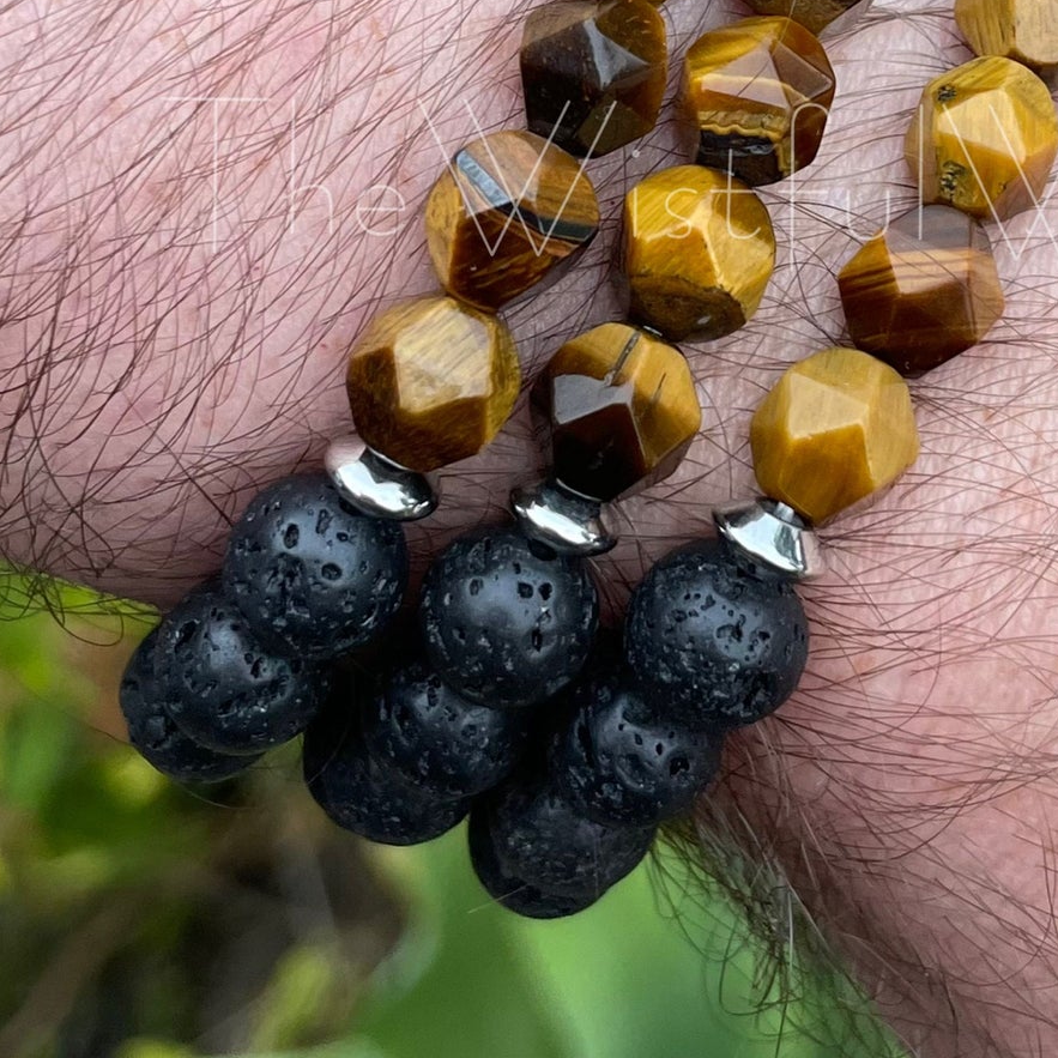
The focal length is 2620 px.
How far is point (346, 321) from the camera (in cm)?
14.7
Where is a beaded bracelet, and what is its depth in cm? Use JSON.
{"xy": [691, 276], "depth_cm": 14.4}
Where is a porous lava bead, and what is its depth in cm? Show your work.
Position in the image: (715, 636)
Endpoints: (650, 572), (780, 705)
Size in the image = sqrt((780 - 650)^2 + (705 - 572)^2) = 186 px
True size ≈ 1.0 cm
Distance from the camera = focal length * true size / size in the image = 2620 * 1.0 / 186 = 14.1 cm
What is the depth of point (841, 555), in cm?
14.9
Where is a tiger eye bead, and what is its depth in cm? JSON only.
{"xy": [507, 218], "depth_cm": 14.2}
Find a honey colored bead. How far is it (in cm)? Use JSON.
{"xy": [834, 433], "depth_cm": 14.4}
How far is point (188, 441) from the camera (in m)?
0.147
